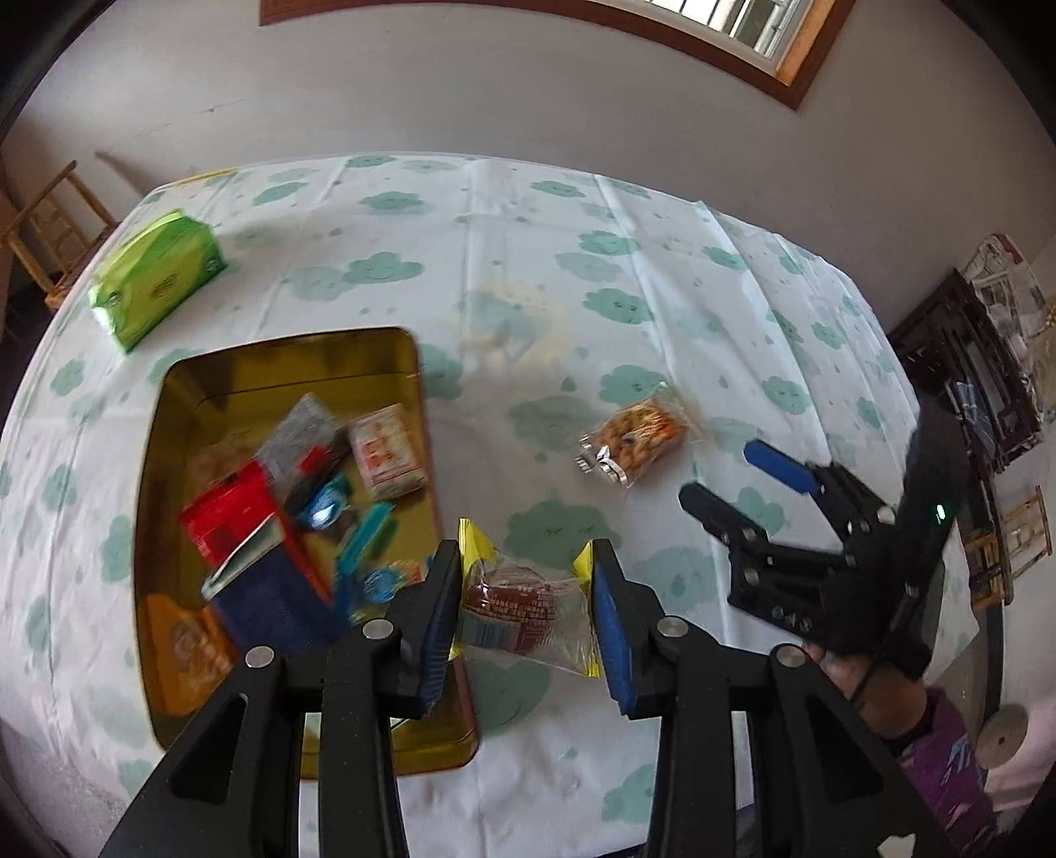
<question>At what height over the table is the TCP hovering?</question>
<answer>10 centimetres</answer>
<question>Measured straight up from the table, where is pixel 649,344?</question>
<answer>0 centimetres</answer>
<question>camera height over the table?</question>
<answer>23 centimetres</answer>
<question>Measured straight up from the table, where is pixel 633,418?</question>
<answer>2 centimetres</answer>
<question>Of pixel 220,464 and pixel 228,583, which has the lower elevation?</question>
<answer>pixel 220,464</answer>
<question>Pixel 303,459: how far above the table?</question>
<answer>3 centimetres</answer>
